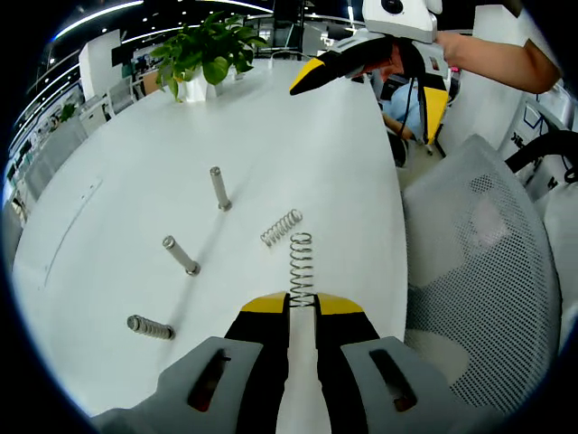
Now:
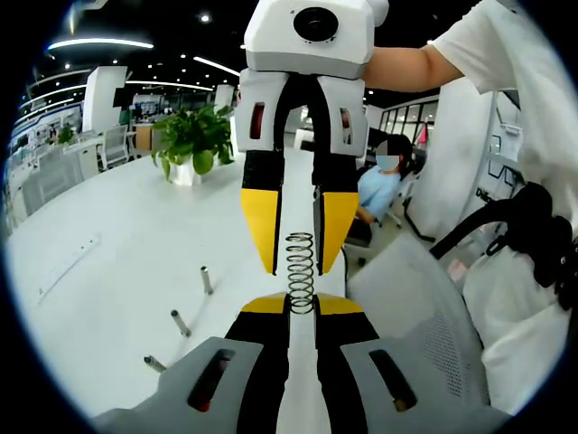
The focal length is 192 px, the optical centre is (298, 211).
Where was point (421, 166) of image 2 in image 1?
[454, 95]
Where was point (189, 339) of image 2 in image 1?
[197, 278]
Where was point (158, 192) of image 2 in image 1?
[167, 115]
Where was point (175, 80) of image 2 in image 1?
[177, 24]
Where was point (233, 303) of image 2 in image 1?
[258, 217]
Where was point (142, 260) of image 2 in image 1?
[144, 185]
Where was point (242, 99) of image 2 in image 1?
moved
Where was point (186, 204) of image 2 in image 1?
[199, 117]
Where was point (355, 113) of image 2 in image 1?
moved
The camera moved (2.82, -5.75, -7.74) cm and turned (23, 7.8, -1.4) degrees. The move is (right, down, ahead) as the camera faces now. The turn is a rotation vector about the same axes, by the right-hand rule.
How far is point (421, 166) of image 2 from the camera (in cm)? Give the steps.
In image 1: (454, 95)
Lens distortion: too large to triangulate
Estimated depth ≈ 227.0 cm
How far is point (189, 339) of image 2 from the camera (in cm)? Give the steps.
In image 1: (197, 278)
Lens distortion: too large to triangulate
Estimated depth ≈ 19.2 cm
